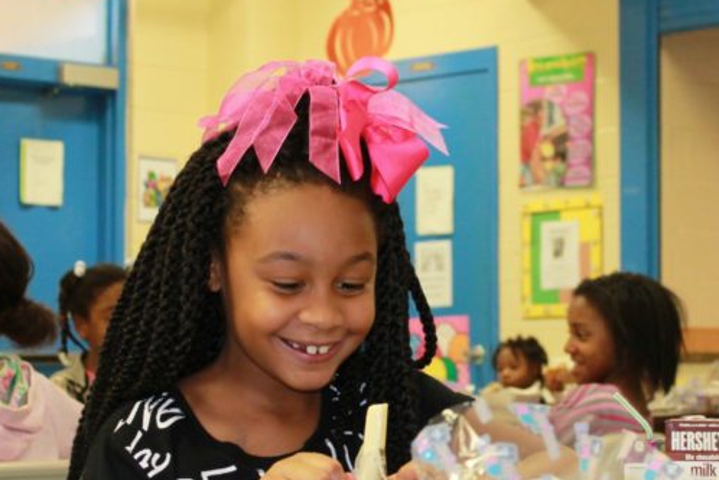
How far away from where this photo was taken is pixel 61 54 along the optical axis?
25.0 feet

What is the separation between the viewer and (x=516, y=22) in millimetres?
7053

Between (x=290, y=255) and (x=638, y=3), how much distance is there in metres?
5.11

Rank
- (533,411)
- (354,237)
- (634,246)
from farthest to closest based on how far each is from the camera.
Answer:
(634,246), (354,237), (533,411)

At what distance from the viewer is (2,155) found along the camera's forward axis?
293 inches

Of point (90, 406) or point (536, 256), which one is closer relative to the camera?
point (90, 406)

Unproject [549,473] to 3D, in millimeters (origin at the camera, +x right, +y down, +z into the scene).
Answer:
(133, 163, 1234)

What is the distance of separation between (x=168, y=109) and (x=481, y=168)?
5.15ft

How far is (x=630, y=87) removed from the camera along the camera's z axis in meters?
6.54

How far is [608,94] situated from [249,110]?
5047 millimetres

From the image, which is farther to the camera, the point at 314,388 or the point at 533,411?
the point at 314,388

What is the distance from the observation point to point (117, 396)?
67.9 inches

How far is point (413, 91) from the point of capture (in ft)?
24.6

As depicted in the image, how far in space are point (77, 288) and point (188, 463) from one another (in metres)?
3.22

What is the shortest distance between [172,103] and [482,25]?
154 centimetres

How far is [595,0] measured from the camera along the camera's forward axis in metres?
6.77

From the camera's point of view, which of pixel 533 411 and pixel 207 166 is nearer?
pixel 533 411

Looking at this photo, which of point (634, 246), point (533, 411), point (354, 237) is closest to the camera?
point (533, 411)

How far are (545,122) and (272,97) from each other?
17.2 ft

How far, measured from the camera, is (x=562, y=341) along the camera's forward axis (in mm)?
6745

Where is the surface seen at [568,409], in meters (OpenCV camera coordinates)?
(0.30, 0.25, 2.57)

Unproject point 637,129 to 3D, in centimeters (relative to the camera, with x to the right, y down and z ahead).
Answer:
(103, -41, 651)

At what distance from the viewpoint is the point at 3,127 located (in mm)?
7464
